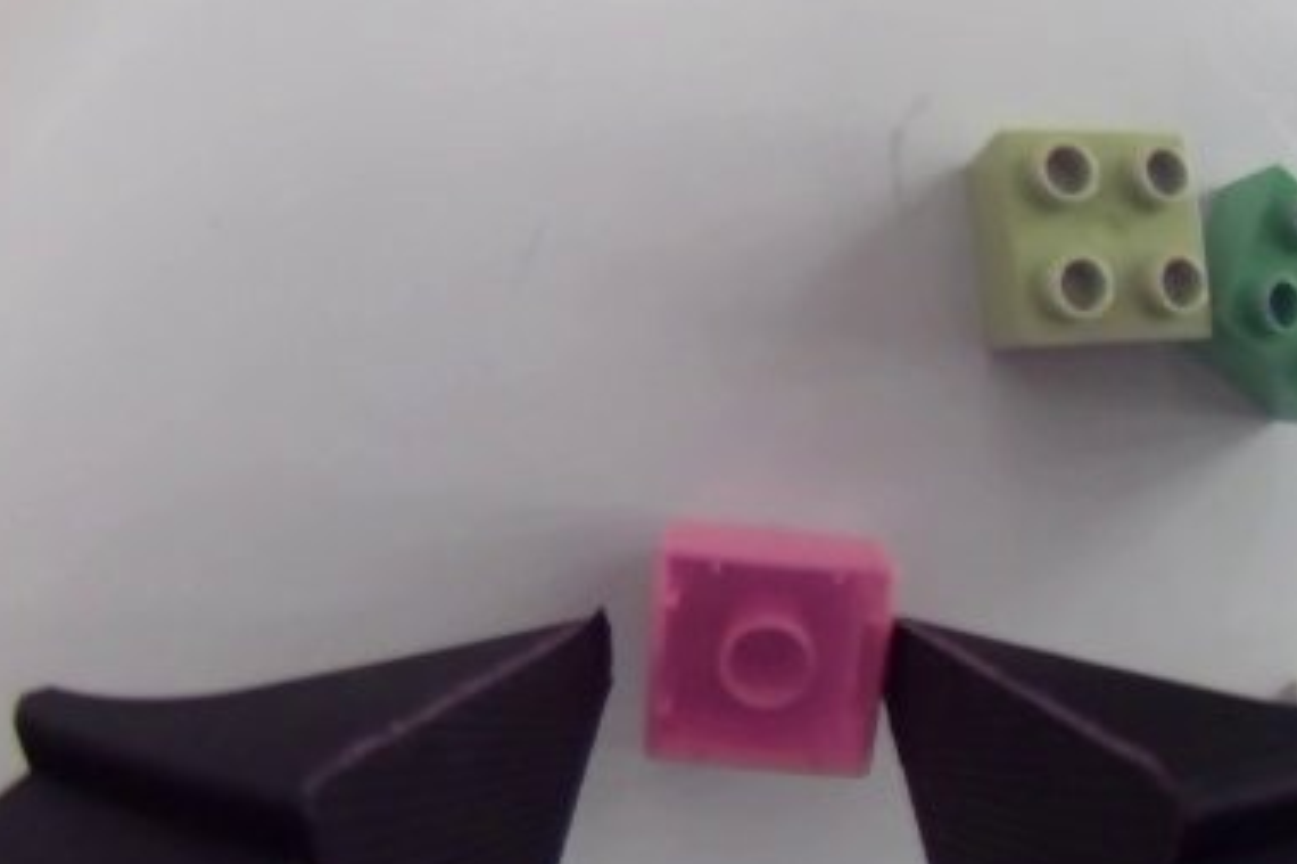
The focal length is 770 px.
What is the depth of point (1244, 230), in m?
0.101
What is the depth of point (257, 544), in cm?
12.4
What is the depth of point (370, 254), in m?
0.121
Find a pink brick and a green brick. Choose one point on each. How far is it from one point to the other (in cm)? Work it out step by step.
Pink brick: pixel (769, 595), depth ≈ 9.9 cm
Green brick: pixel (1090, 233), depth ≈ 9.8 cm
Offset in the image plane ≈ 6.6 cm
Depth offset = 9.9 − 9.8 = 0.1 cm
Distance = √(offset in the image plane² + depth offset²) = √(6.6² + 0.1²) = 6.6 cm
